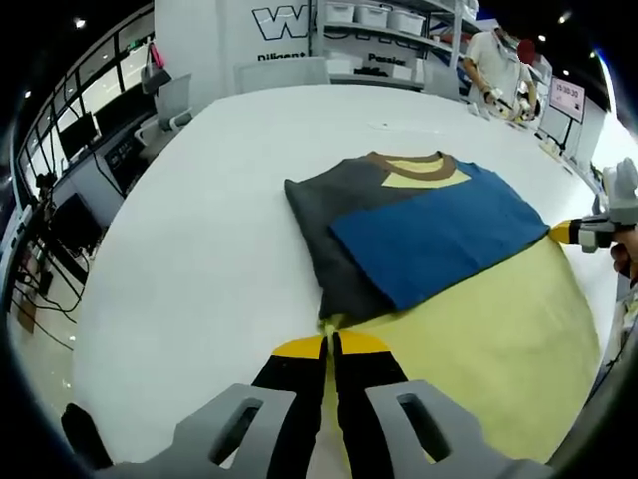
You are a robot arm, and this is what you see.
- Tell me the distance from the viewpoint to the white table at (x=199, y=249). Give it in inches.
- Depth: 6.6 inches.
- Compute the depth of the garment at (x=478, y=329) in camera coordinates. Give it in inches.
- I'd say 4.5 inches.
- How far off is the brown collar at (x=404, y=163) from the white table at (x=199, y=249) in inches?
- It comes to 10.3 inches.
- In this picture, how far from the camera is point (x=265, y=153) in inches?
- That's 11.0 inches.
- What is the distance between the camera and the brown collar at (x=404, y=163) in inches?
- Estimated at 10.1 inches.
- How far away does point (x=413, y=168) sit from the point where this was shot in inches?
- Looks like 9.8 inches.
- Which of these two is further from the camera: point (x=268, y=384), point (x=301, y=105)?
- Point (x=301, y=105), I'd say.
